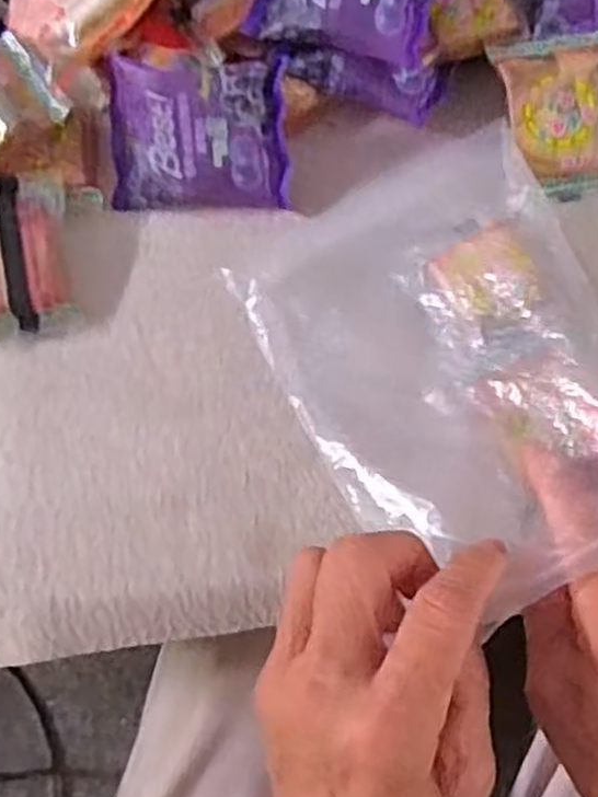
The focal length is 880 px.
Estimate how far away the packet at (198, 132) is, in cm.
38.2
